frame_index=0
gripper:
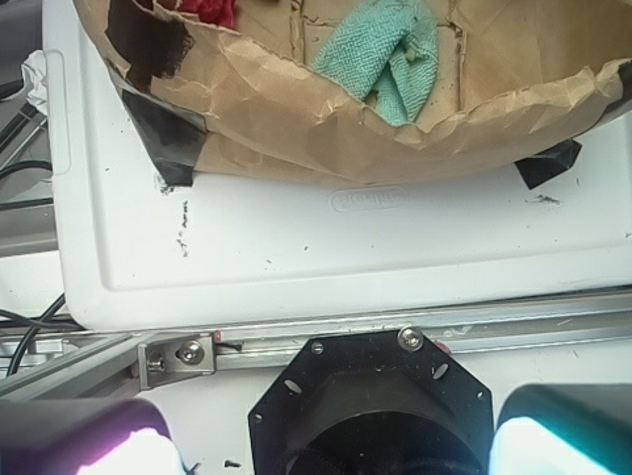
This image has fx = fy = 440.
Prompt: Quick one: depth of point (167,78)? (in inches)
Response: 7.1

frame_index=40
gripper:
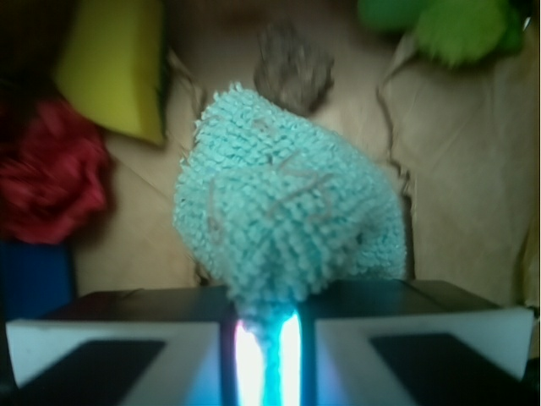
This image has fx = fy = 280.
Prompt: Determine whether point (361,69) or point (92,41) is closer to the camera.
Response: point (92,41)

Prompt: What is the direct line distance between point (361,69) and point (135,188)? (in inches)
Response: 5.0

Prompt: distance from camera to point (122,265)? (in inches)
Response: 5.4

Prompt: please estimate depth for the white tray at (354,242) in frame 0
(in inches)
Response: 11.4

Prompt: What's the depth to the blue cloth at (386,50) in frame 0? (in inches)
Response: 10.4

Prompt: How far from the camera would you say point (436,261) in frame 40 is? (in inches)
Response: 5.2

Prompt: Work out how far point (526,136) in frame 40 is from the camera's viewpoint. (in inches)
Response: 4.8

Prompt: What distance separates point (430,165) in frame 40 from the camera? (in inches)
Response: 5.3

